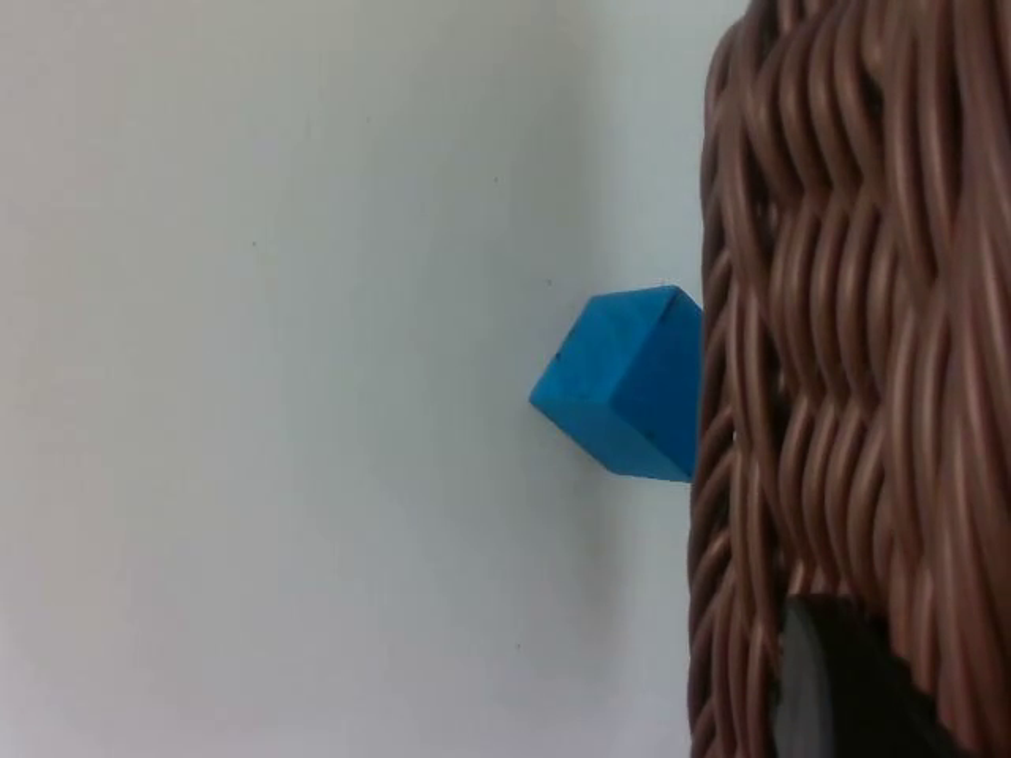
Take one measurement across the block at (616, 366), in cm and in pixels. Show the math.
Physical size: about 6.9 cm
Edges: (609, 471), (622, 292)
Apparent size = sqrt((622 - 609)^2 + (471 - 292)^2) = 179 px
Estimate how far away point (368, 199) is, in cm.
32.5
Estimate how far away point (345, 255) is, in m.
0.321
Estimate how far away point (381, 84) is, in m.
0.328
